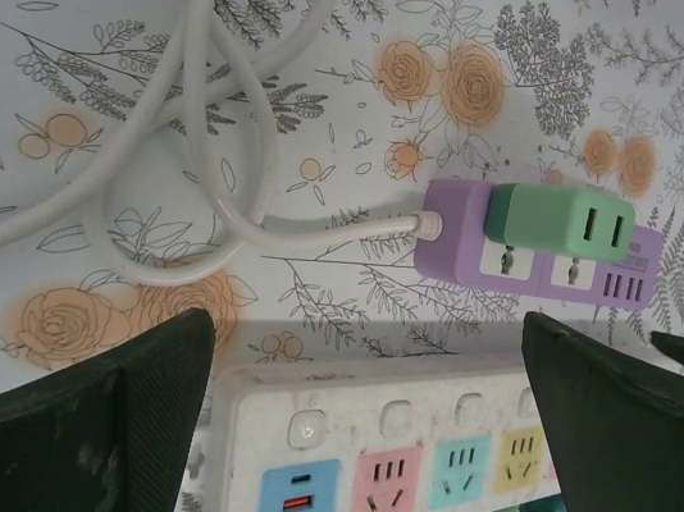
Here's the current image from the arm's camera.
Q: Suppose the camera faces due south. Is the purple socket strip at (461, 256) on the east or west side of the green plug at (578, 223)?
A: east
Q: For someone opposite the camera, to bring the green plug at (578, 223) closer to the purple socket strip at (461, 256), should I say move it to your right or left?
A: right
